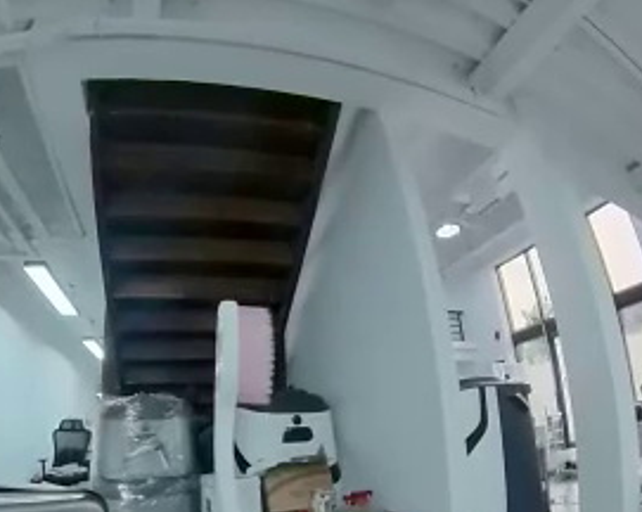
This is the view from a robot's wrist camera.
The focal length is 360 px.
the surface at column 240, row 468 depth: 1.56 m.
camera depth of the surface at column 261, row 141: 2.09 m.
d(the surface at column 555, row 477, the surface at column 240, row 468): 5.14 m.
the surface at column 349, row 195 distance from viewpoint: 2.16 m.
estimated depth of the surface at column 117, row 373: 2.37 m.
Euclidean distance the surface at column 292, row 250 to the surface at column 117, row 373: 1.65 m.
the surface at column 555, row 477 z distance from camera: 4.27 m.
